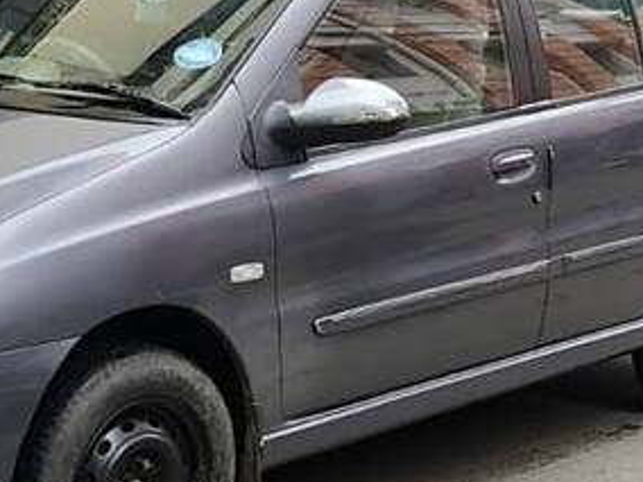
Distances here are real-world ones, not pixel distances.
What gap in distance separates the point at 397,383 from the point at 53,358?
1.28m

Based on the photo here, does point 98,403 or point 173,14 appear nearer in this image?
point 98,403

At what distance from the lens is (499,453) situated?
18.0ft

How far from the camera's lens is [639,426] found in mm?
5890

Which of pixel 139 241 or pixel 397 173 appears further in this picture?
pixel 397 173

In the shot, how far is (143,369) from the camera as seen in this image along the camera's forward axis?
3.85m

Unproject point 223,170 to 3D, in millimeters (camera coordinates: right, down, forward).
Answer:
(-244, -174, 4094)

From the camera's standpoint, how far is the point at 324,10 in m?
4.48

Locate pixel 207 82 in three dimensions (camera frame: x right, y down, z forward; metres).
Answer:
(-0.29, -0.41, 4.23)

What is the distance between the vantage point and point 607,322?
17.9 ft

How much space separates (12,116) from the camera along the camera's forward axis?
4.20 meters

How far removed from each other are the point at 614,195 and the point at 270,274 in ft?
5.20

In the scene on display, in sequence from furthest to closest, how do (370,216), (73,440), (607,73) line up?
(607,73) > (370,216) > (73,440)

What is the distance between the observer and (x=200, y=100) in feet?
13.7

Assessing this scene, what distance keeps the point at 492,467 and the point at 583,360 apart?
17.5 inches

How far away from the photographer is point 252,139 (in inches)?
165

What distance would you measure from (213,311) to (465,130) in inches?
45.1

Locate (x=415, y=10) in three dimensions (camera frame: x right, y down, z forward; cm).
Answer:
(27, -66, 481)

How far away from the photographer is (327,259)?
430cm

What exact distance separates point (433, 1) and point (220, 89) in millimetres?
955

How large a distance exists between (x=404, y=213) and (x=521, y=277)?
0.60 metres

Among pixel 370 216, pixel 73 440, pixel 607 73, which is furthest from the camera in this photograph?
pixel 607 73
